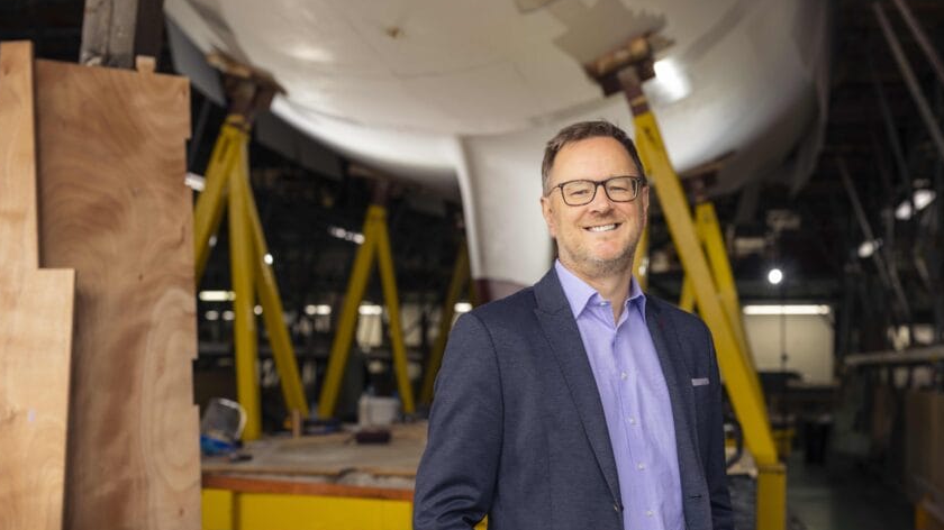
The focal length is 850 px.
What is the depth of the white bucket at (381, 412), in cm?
694.5
